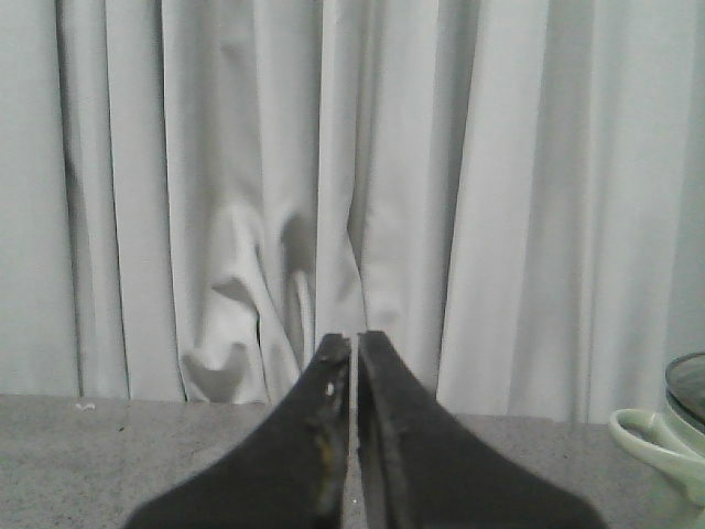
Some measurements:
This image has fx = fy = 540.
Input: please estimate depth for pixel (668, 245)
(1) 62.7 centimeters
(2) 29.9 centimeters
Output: (1) 62.7 centimeters
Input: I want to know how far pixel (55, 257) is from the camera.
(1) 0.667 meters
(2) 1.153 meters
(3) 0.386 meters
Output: (1) 0.667 meters
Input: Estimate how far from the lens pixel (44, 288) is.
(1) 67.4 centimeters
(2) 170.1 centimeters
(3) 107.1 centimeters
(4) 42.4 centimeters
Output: (1) 67.4 centimeters
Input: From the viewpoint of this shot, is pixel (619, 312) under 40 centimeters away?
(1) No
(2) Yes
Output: (1) No
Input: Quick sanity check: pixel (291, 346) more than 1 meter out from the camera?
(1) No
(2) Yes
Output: (1) No
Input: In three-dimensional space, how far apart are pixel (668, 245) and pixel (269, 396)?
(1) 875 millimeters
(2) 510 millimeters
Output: (2) 510 millimeters
